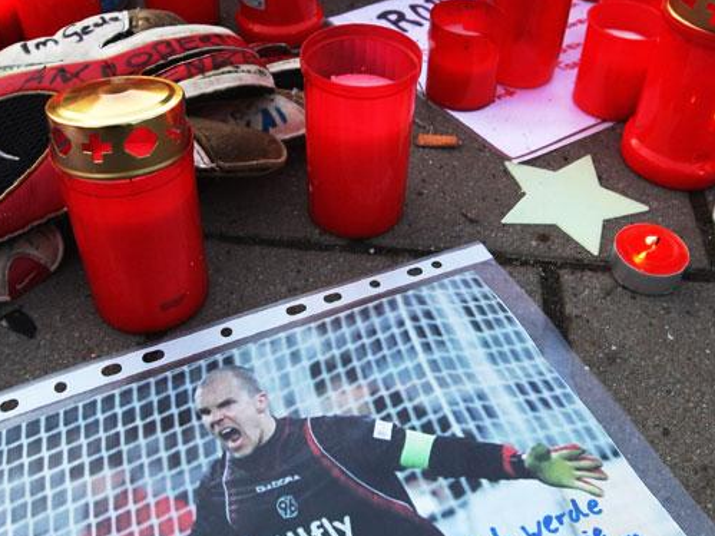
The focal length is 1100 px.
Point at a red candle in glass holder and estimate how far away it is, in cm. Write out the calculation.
Location: (132, 198)
Edges: (106, 80), (161, 330)
Apparent size = √((161 − 106)² + (330 − 80)²) = 256 px
Actual size ≈ 11.4 cm
Distance = focal length × actual size ÷ apparent size = 1100 × 11.4 ÷ 256 = 49.0 cm
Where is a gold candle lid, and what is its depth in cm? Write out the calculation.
Location: (118, 126)
Edges: (50, 135), (185, 119)
Apparent size = √((185 − 50)² + (135 − 119)²) = 136 px
Actual size ≈ 5.8 cm
Distance = focal length × actual size ÷ apparent size = 1100 × 5.8 ÷ 136 = 46.9 cm
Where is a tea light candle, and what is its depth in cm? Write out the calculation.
Location: (648, 258)
Edges: (612, 247), (685, 268)
Apparent size = √((685 − 612)² + (268 − 247)²) = 76 px
Actual size ≈ 4.1 cm
Distance = focal length × actual size ÷ apparent size = 1100 × 4.1 ÷ 76 = 59.3 cm
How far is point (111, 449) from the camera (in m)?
0.503
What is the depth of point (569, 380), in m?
0.540
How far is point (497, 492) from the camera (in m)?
0.492
